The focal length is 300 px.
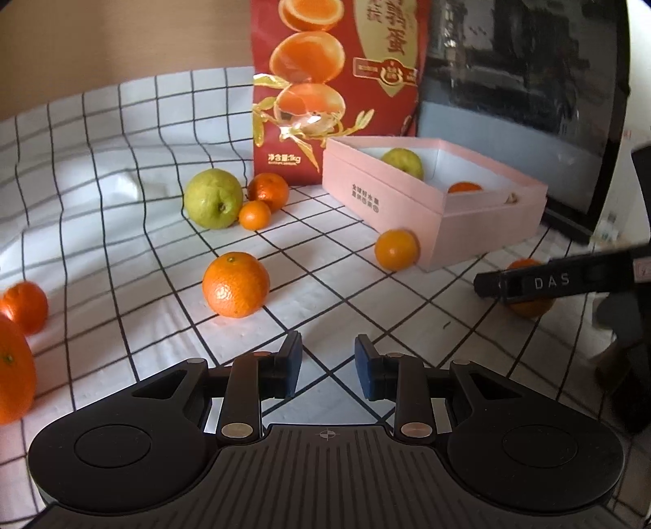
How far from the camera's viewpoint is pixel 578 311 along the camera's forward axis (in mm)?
202

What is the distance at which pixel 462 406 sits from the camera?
0.072 meters

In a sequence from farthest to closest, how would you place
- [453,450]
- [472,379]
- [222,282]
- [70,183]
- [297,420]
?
[70,183] > [222,282] > [297,420] > [472,379] > [453,450]

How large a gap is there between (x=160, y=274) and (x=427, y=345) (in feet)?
0.667

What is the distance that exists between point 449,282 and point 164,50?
404 millimetres

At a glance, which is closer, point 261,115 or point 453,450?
point 453,450

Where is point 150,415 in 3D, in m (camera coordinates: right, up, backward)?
(-0.043, -0.036, -0.059)

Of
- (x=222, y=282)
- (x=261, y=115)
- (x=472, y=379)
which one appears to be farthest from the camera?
(x=261, y=115)

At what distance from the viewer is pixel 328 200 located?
13.78 inches

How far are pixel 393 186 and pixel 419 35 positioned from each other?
11.73 inches

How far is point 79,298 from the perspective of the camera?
187mm

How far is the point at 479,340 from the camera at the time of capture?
7.03 inches

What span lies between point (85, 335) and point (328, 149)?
31.2 centimetres

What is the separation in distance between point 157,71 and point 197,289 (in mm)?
283

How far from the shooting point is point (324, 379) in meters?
0.155

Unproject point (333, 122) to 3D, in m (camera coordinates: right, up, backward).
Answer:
(0.008, 0.179, -0.343)

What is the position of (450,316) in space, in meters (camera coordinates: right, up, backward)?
(0.086, -0.033, -0.198)

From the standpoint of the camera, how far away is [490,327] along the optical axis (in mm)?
189

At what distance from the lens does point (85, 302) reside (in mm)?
184

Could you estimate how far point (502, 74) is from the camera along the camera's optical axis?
0.341 metres

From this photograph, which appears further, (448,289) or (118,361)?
(448,289)

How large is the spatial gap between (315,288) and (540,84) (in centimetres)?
42.9

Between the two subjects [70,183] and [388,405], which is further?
[70,183]
